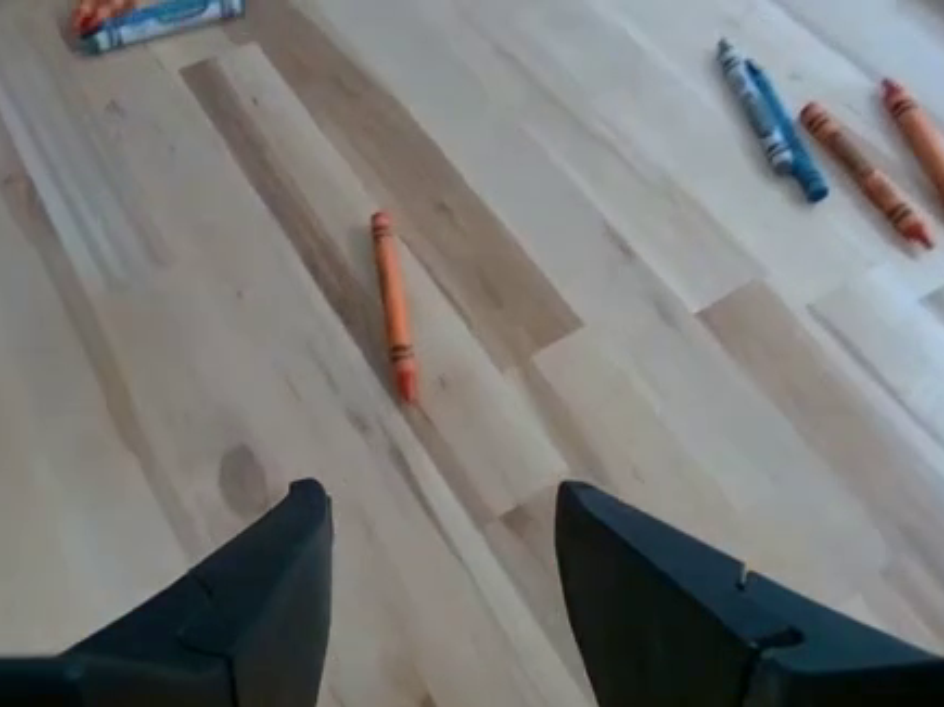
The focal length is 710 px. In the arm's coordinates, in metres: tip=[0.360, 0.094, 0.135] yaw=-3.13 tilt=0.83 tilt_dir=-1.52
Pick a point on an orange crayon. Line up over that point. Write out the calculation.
Orange crayon: pixel (391, 304)
Going straight down, the gripper lands at: (436, 638)
Offset right in the image ≈ -0.015 m
Offset up in the image ≈ 0.131 m
Image right, in the arm's axes = (cos(yaw), sin(yaw)) = (cos(-3.13), sin(-3.13)) = (-1.000, -0.012)
Image up, in the arm's axes = (-sin(yaw), cos(yaw)) = (0.012, -1.000)
Move = offset right × image right + offset up × image up = -0.015 × (-1.000, -0.012) + 0.131 × (0.012, -1.000) = (0.017, -0.131) m
Target = tip + move = (0.360, 0.094) + (0.017, -0.131) = (0.377, -0.037) m
Length of the move = √(0.017² + (-0.131)²) = 0.132 m
Already lined up (within 0.02 m)? 0.132 ≥ 0.02, so no
